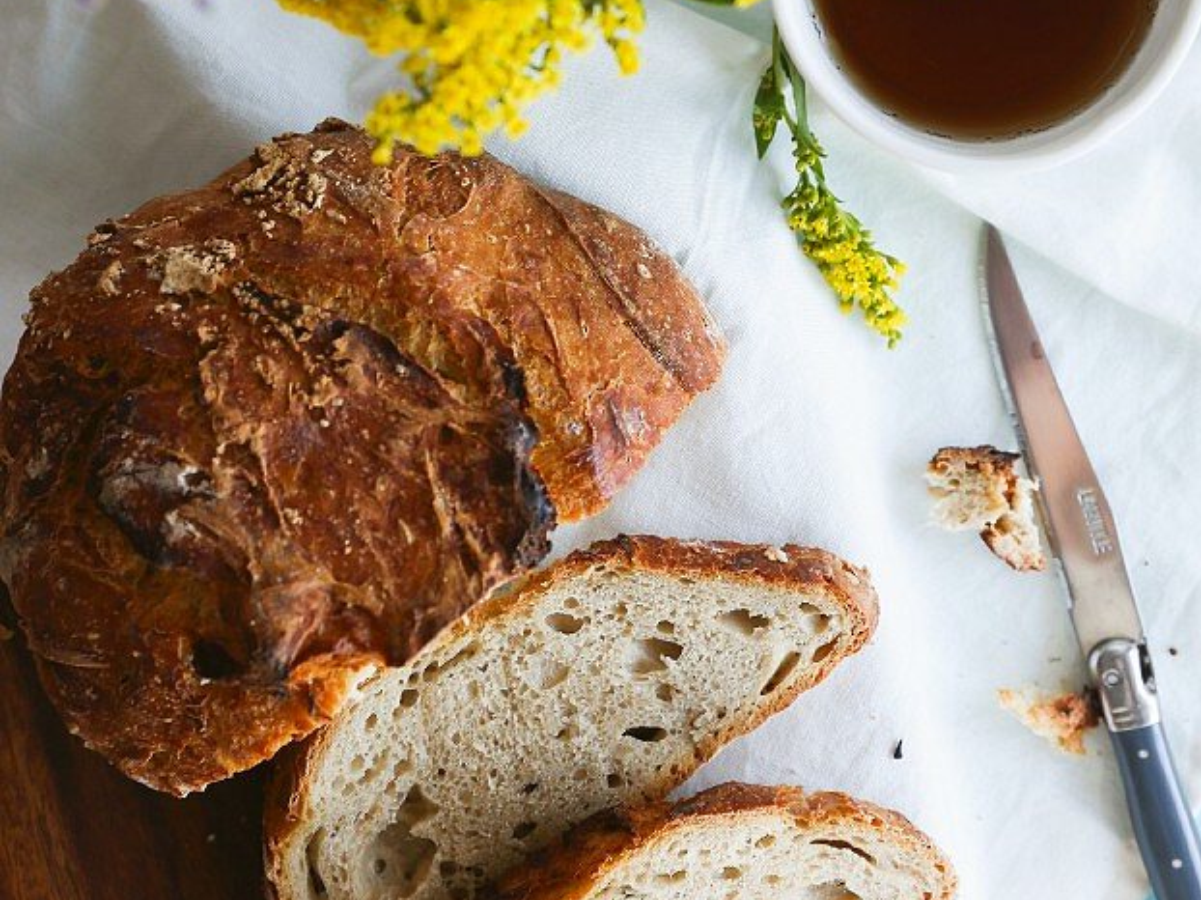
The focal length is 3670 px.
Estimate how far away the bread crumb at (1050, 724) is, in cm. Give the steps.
Opposite edges: (1002, 707), (1097, 709)
Real span ~ 2.4 cm
Apparent span = sqrt((1097 - 1002)**2 + (709 - 707)**2) = 95 px
Distance = focal length * real span / apparent span = 3670 * 2.4 / 95 = 92.7 cm
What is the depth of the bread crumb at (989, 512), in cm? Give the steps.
Opposite edges: (1009, 452), (1009, 568)
Real span ~ 2.9 cm
Apparent span = 568 - 452 = 116 px
Distance = focal length * real span / apparent span = 3670 * 2.9 / 116 = 91.8 cm
